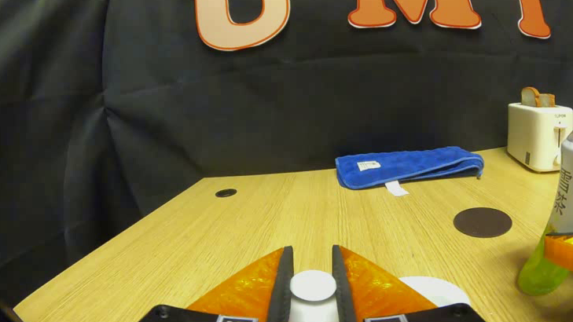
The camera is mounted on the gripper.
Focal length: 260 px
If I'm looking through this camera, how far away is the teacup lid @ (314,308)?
The scene depth at the teacup lid @ (314,308) is 9.7 cm.
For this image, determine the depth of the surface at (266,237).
The photo places the surface at (266,237) at a depth of 39.1 cm.
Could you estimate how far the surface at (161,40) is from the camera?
By my estimate, the surface at (161,40) is 59.5 cm from the camera.
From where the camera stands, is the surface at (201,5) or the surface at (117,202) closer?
Between the surface at (117,202) and the surface at (201,5), the nearer to the camera turns out to be the surface at (201,5).
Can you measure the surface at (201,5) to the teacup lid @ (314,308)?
The direct distance between the surface at (201,5) and the teacup lid @ (314,308) works out to 76.8 cm.
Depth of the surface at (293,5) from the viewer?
Looking through the camera, the surface at (293,5) is about 51.6 cm away.
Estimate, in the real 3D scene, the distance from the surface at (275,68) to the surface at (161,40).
The direct distance between the surface at (275,68) and the surface at (161,40) works out to 37.0 cm.
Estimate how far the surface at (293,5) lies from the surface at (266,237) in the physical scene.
The surface at (293,5) lies at a distance from the surface at (266,237) of about 59.6 cm.
